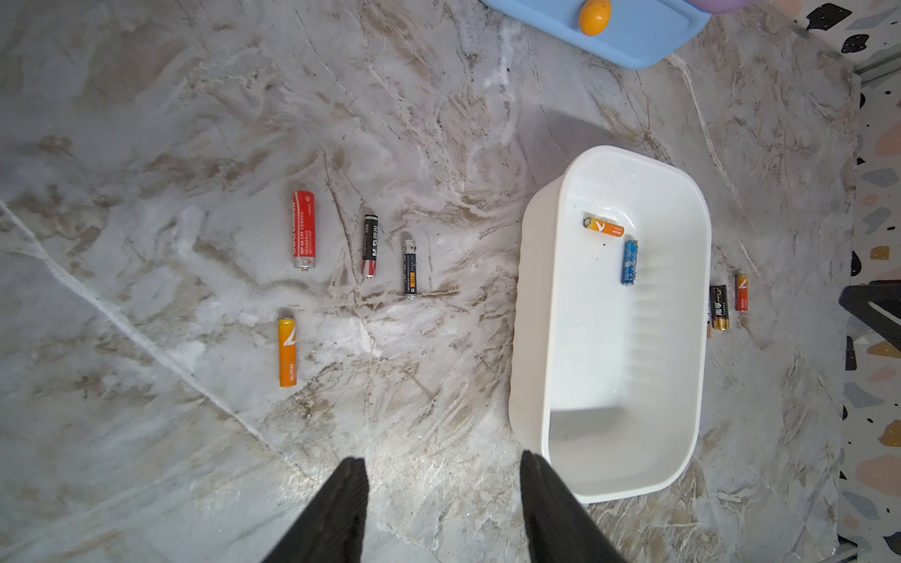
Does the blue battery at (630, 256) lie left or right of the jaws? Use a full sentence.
Horizontally, the blue battery at (630, 256) is offset from the gripper to the right.
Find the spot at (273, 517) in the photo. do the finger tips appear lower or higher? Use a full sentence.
The finger tips are higher in the photo.
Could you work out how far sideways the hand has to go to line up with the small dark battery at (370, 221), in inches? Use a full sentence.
To be in line with the small dark battery at (370, 221), the fingertips should slide 2 inches to the left.
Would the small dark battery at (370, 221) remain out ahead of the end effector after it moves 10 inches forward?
no
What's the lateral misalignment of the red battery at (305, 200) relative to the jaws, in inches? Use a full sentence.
Measured sideways from the fingers, the position of the red battery at (305, 200) is 4 inches to the left.
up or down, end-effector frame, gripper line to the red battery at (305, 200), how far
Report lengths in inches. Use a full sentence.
In the gripper's frame, the red battery at (305, 200) sits relative to its pointing line, up or down, at 2 inches up.
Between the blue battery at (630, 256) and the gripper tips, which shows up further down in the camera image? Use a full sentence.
In the camera image, the gripper tips appear further down.
